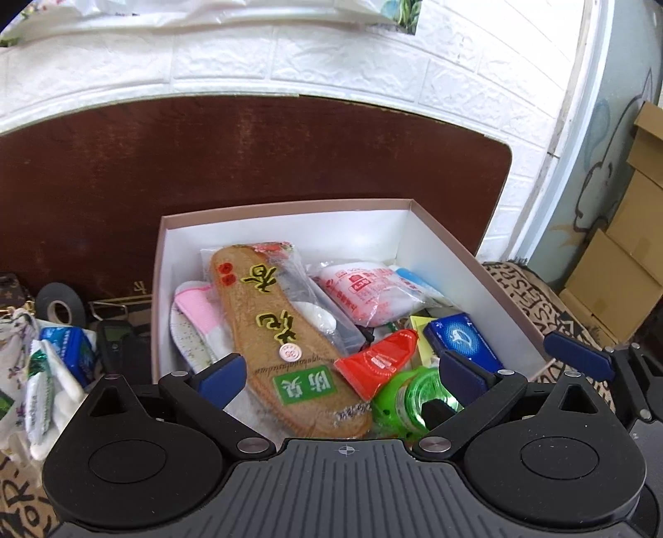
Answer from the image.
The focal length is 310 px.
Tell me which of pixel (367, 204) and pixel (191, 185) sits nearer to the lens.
pixel (191, 185)
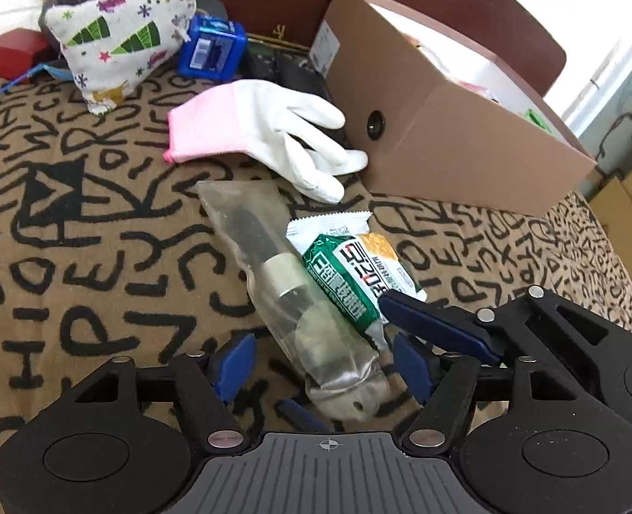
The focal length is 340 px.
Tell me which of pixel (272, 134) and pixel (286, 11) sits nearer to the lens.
pixel (272, 134)
